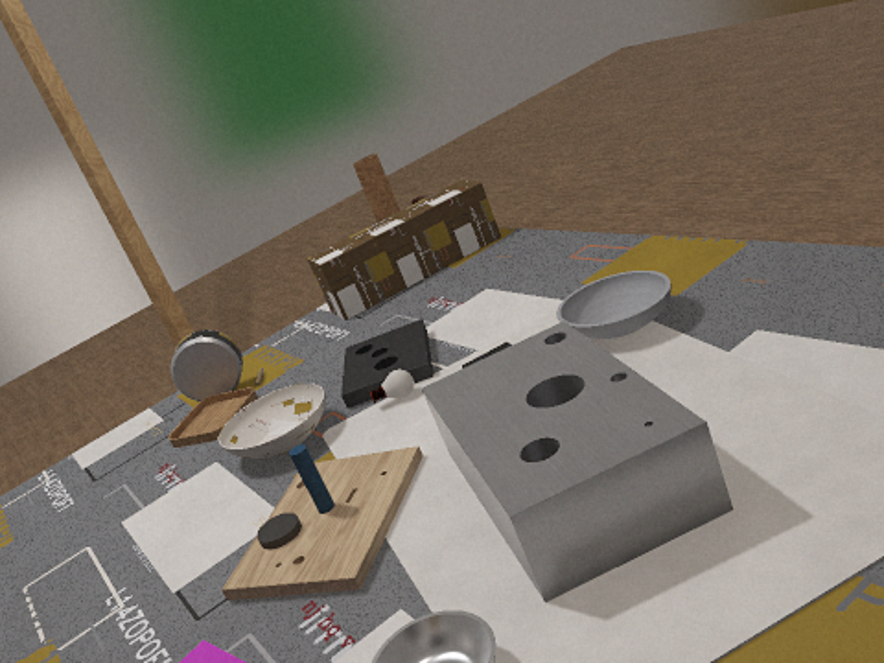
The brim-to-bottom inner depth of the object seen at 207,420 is 0.9 cm.
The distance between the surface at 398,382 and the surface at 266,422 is 16.2 cm.
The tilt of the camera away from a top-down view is 68 degrees.
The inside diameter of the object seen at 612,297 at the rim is 9.9 cm.
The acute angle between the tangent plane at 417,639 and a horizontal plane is 55 degrees.
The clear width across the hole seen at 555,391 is 4.4 cm.
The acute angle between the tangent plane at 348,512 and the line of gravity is 90 degrees.
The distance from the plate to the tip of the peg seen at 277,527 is 0.7 cm.
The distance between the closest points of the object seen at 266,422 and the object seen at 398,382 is 4.5 cm.
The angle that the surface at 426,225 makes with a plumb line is 1 degree.
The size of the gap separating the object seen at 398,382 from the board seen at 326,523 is 9.4 cm.
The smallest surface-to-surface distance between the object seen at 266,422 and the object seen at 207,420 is 5.1 cm.
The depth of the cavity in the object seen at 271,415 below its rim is 3.0 cm.
